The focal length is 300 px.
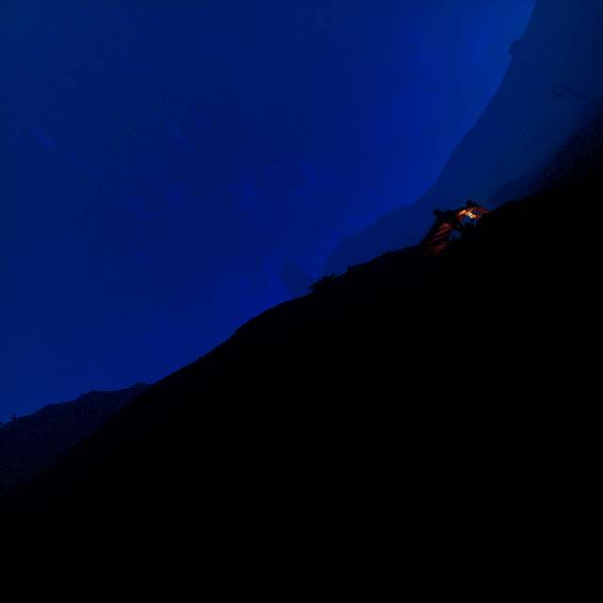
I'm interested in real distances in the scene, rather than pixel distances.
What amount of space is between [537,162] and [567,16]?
105 feet

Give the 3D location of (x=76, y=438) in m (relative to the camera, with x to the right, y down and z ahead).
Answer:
(-17.50, 10.68, 23.48)

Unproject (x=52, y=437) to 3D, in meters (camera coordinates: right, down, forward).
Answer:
(-19.95, 10.90, 24.14)

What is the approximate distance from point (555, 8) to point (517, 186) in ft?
156

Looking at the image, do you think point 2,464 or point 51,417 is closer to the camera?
point 2,464

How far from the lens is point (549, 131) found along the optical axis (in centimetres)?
5828

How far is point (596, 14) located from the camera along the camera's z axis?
1971 inches

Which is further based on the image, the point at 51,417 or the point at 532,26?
the point at 532,26

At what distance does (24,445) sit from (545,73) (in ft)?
349

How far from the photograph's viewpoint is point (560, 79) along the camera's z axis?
2359 inches

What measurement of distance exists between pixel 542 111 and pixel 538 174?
44967 mm

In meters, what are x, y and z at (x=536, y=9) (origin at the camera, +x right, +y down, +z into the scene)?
(56.43, -70.00, 72.38)

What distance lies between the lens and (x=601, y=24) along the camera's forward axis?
158 ft

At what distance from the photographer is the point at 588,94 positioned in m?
50.0

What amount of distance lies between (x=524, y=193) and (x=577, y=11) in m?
49.2

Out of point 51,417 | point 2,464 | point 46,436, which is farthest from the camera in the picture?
point 51,417

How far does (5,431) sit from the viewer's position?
1011 inches

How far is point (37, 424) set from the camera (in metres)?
26.0

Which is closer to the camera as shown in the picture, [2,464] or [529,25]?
[2,464]

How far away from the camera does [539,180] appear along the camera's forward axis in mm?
32781

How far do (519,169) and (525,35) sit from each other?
41682mm

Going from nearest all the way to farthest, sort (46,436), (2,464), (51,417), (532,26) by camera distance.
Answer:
(2,464) → (46,436) → (51,417) → (532,26)

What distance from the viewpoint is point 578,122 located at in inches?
1703
